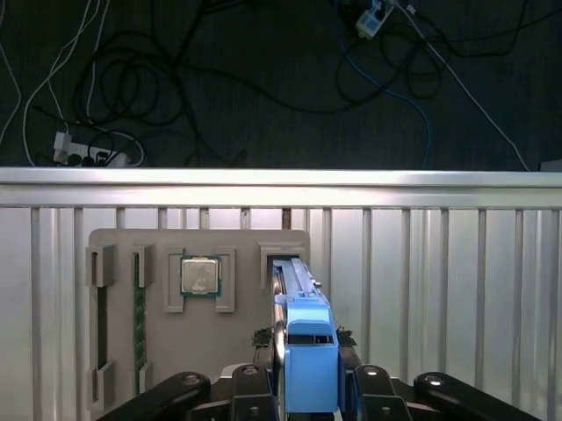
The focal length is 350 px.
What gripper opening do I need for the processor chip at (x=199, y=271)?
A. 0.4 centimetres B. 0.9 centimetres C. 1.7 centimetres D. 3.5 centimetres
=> D
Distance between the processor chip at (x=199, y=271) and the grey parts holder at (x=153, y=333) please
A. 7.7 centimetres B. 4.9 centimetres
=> A
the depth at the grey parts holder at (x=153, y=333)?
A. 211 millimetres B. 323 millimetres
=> B
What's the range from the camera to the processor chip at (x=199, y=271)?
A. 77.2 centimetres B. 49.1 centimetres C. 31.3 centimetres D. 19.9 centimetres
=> C
